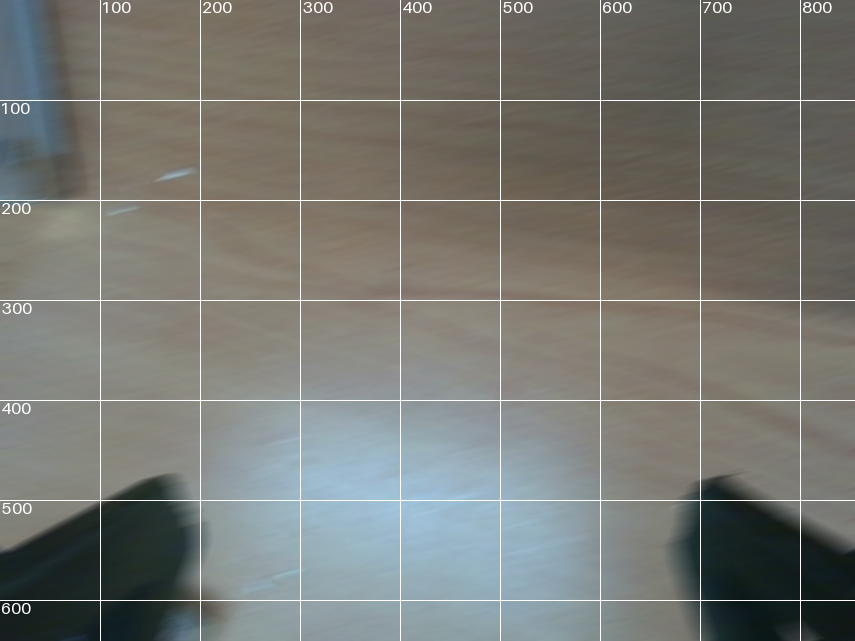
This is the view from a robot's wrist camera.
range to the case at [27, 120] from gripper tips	17 centimeters
